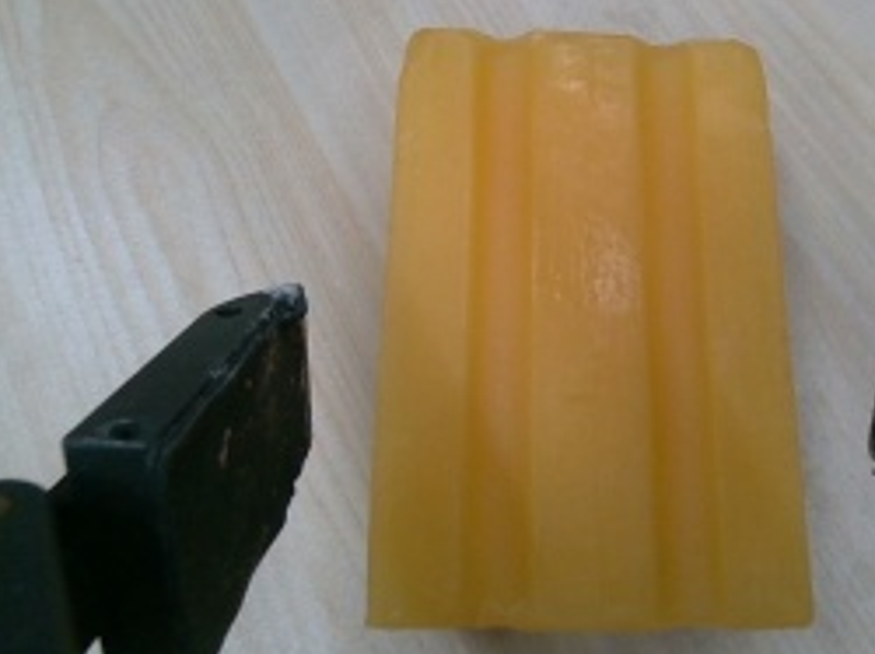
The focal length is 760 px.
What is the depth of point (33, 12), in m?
0.180
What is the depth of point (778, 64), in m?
0.181
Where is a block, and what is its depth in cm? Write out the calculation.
Location: (582, 309)
Edge pixels: (589, 33), (589, 631)
Apparent size = 631 - 33 = 598 px
Actual size ~ 10.7 cm
Distance from the camera = focal length * actual size / apparent size = 760 * 10.7 / 598 = 13.6 cm
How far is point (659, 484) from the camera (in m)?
0.126
